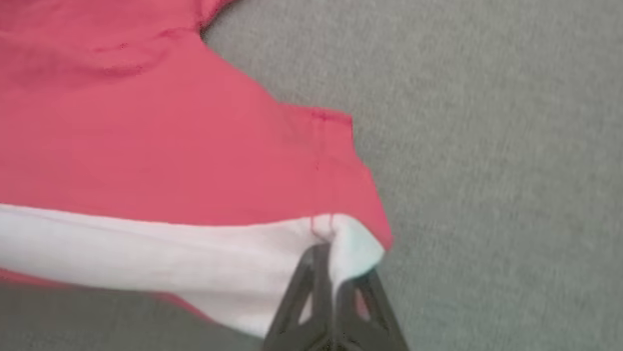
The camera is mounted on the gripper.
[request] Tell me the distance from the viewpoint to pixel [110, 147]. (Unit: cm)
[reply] Somewhere near 21.4 cm.
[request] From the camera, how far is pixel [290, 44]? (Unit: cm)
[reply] The camera is 25.7 cm from pixel [290, 44].
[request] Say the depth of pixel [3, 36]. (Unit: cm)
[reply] Roughly 25.0 cm from the viewpoint.
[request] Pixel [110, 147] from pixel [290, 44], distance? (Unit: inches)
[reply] Approximately 4.0 in.
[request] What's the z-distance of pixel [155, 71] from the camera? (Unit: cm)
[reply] 24.3 cm from the camera.
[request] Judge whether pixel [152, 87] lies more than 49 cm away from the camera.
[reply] No.
